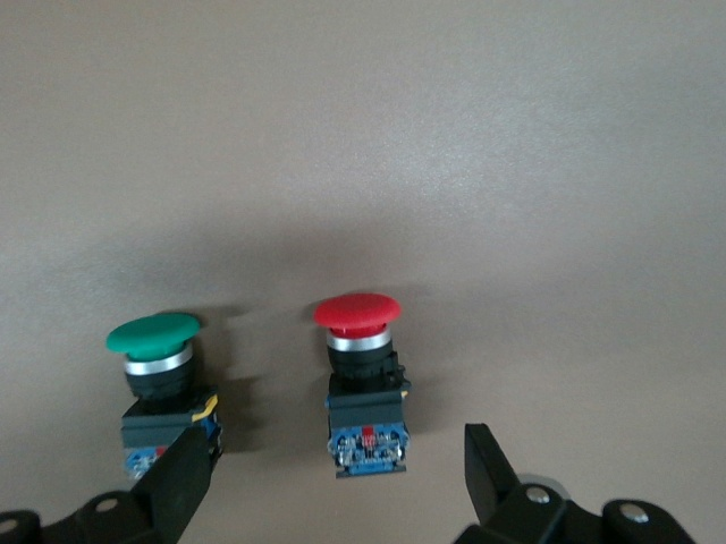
1. The arm must reach the green-capped button near 157,337, starting from the red button near 359,314; which direction across the image is that, right or left?
left
2. Which way does the green-capped button near 157,337 travel if it's shoved outward, away from the photo's middle, left or right?
left
